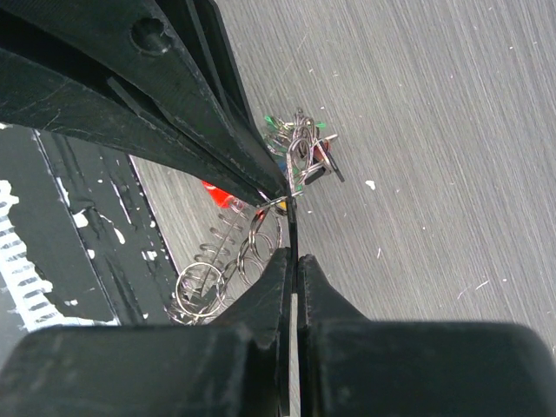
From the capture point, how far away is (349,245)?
347 millimetres

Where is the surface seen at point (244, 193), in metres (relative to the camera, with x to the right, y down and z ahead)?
(-0.012, -0.006, 0.141)

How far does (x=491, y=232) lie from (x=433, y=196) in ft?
0.24

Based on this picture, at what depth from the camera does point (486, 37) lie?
35.4 cm

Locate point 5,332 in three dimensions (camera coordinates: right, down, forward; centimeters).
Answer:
(-22.3, 10.2, 32.0)

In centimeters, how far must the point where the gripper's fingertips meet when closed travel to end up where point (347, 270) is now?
21.0

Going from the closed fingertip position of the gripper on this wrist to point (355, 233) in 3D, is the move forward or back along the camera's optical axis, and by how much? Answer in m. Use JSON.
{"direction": "forward", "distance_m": 0.198}

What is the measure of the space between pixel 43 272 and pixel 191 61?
0.968ft

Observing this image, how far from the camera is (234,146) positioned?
0.12m

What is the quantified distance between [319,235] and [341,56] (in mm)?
166

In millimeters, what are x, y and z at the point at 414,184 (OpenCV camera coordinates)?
(131, -23, 351)

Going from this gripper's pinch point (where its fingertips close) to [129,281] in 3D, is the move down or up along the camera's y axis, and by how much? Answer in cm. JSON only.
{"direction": "down", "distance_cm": 4.3}

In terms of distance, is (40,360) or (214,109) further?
(214,109)

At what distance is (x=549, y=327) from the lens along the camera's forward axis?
367 millimetres

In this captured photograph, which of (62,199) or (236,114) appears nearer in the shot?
(236,114)

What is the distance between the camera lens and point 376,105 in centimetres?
34.6

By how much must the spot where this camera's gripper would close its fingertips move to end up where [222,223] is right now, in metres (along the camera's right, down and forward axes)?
(-0.055, -0.006, 0.187)

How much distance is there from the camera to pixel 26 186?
31.8cm

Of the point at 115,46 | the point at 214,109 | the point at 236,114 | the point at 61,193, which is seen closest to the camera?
the point at 115,46

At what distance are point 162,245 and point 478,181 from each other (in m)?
0.30

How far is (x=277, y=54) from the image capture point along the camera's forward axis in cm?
33.6

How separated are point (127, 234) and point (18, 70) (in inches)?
10.36

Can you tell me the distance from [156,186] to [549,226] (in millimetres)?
386

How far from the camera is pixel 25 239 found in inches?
12.57

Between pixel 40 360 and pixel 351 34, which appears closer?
pixel 40 360

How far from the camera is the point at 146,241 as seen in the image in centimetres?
33.1

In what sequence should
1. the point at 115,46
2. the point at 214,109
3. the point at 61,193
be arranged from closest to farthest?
the point at 115,46, the point at 214,109, the point at 61,193
